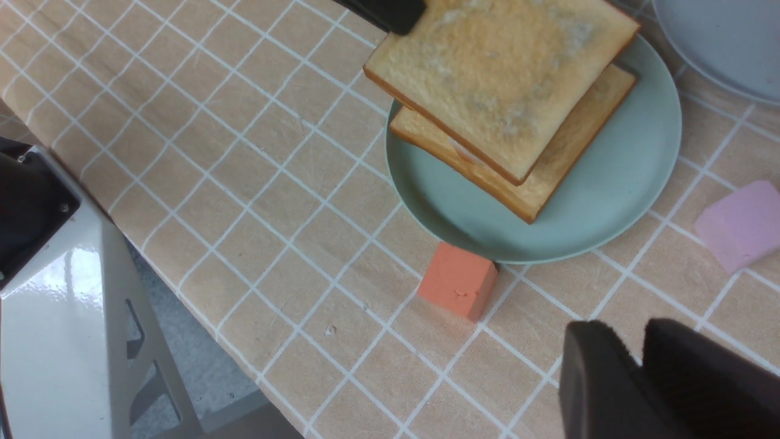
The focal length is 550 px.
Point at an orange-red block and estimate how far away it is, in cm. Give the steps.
Pixel: (458, 288)
Opposite edges: (428, 267), (490, 295)
Size in pixels = √((490 - 428)² + (295 - 267)²) = 68 px
Actual size ≈ 4.3 cm
Depth = focal length × actual size / size in pixels = 550 × 4.3 / 68 = 34.8 cm
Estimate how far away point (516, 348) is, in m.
0.338
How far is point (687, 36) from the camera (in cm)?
36.5
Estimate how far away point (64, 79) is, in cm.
50.8
